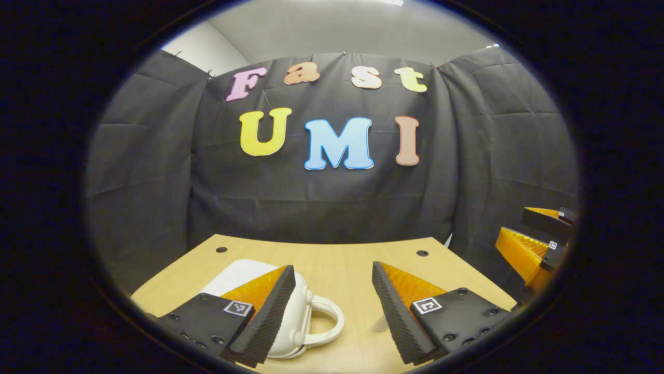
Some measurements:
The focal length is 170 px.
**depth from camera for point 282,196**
74.8 cm

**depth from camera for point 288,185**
74.2 cm

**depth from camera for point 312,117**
69.9 cm

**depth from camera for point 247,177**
74.2 cm

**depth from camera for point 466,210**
68.0 cm

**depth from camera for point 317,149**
71.2 cm

